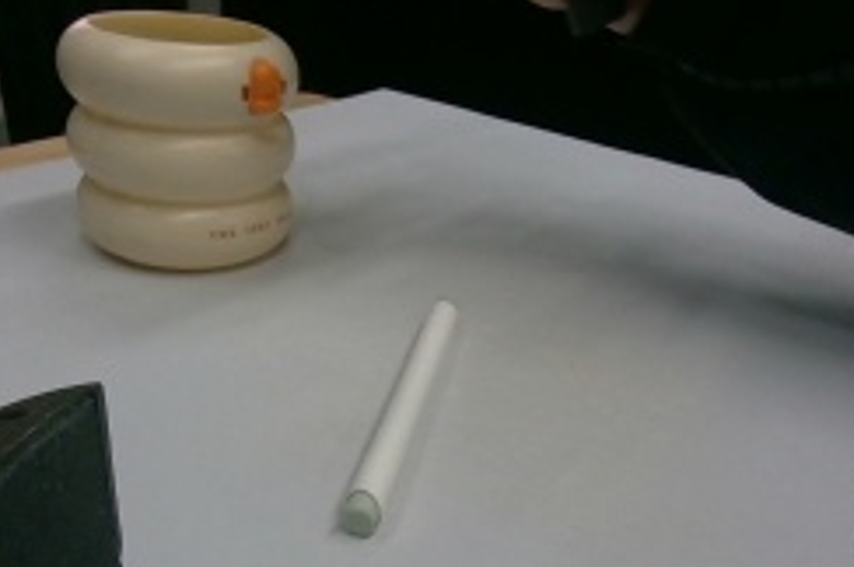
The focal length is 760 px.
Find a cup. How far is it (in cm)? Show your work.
Pixel: (176, 78)
Endpoints: (68, 140), (292, 140)
Apparent span = 292 - 68 = 224 px
Physical span ~ 9.8 cm
Distance = focal length * physical span / apparent span = 760 * 9.8 / 224 = 33.3 cm
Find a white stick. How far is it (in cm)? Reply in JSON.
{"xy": [376, 470], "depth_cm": 23.2}
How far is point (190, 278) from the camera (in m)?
0.353
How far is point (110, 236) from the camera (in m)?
0.344
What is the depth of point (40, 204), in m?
0.409
